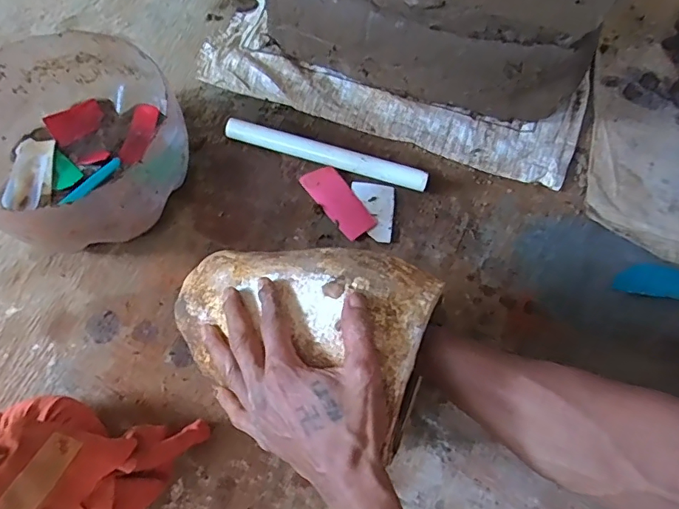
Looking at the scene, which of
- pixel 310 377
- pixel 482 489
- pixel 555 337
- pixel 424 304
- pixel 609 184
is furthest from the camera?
pixel 609 184

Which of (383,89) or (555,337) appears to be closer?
(555,337)

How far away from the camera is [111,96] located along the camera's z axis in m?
0.63

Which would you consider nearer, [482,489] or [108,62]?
[482,489]

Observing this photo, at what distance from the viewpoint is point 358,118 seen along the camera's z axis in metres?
0.67

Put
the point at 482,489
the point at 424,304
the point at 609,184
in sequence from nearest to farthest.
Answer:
1. the point at 424,304
2. the point at 482,489
3. the point at 609,184

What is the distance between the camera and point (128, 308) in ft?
1.78

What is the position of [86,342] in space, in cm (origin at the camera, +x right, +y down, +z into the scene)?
(-27.6, 9.6, 52.2)

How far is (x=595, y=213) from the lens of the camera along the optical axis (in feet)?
2.02

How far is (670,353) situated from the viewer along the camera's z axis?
55.2 centimetres

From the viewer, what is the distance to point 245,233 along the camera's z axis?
596 millimetres

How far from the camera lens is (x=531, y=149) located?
25.58 inches

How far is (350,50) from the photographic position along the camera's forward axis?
0.63 m

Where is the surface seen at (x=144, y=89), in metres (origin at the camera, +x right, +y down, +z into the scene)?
(-0.247, -0.208, 0.611)

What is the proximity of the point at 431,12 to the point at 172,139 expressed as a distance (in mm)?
310

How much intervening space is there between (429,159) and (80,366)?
1.582 feet

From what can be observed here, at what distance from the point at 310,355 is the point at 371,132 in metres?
0.38

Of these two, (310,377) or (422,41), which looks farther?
(422,41)

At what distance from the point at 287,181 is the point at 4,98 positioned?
34.9 cm

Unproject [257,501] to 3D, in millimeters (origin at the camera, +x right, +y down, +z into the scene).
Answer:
(-80, 241, 474)

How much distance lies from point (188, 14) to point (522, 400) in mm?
708

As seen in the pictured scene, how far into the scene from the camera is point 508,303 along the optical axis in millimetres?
573

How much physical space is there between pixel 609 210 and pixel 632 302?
0.12 meters
